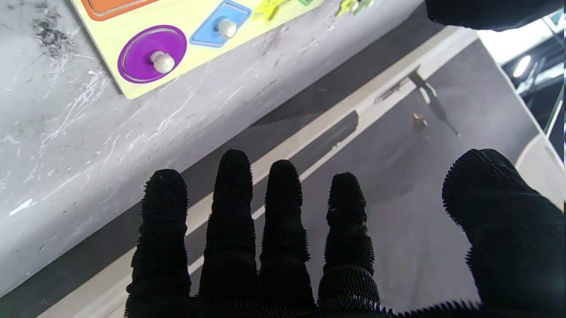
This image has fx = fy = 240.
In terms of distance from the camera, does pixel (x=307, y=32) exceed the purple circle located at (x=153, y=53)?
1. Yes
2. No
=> 1
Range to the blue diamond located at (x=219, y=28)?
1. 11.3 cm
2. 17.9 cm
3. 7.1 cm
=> 2
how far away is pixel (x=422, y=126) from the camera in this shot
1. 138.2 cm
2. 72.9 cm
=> 2
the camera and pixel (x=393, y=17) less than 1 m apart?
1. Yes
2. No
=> 1
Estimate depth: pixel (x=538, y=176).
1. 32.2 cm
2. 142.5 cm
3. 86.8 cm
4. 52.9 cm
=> 3
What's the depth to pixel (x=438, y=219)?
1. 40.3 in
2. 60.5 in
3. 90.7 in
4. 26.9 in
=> 4
